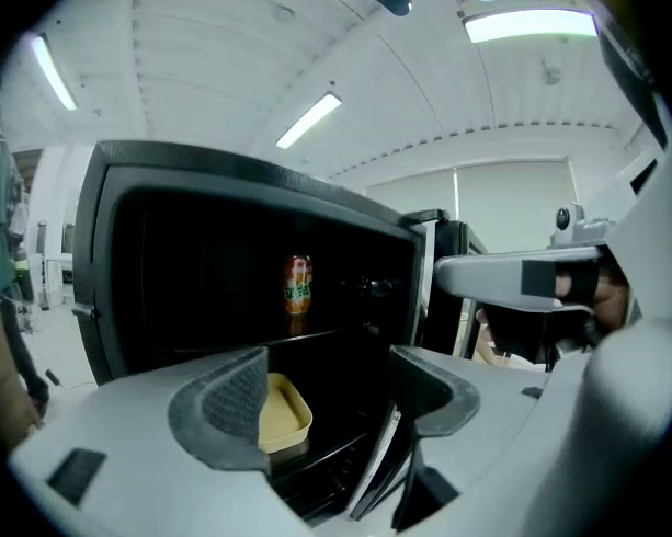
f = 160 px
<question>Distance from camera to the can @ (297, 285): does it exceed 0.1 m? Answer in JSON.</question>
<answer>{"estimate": true}</answer>
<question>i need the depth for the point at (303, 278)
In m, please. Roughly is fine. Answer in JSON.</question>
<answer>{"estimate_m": 0.3}</answer>
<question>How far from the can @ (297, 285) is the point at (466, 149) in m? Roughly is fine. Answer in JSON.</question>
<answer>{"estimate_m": 3.2}</answer>
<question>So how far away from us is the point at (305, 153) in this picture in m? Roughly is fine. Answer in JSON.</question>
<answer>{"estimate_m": 2.9}</answer>
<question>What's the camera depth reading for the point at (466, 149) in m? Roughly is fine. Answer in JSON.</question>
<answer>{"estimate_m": 1.8}</answer>
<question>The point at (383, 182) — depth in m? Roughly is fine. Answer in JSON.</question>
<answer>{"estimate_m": 3.0}</answer>
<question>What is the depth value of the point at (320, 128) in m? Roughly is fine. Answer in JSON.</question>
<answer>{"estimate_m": 2.2}</answer>
